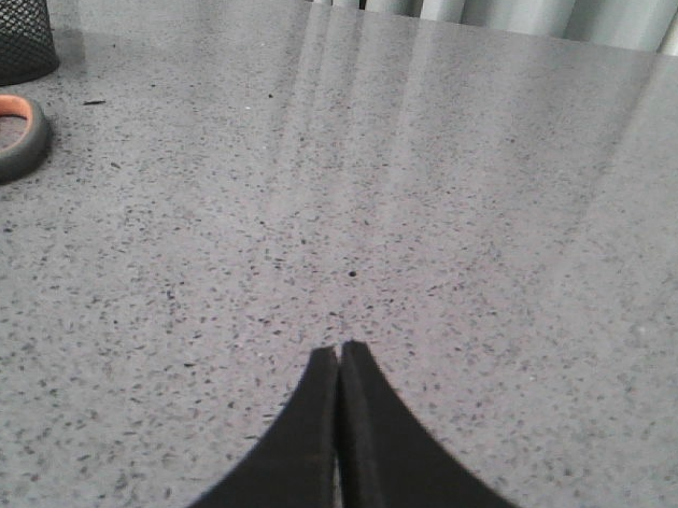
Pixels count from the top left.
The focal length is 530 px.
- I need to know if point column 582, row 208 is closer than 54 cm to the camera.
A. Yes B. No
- A
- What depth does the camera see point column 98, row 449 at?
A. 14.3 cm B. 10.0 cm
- A
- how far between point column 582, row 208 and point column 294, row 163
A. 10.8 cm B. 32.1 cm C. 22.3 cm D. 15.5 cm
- D
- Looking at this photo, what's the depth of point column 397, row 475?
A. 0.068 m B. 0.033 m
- A
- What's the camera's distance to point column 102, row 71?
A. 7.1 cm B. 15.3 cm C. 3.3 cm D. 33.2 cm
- D
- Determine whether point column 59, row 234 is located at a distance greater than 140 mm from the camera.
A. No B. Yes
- B
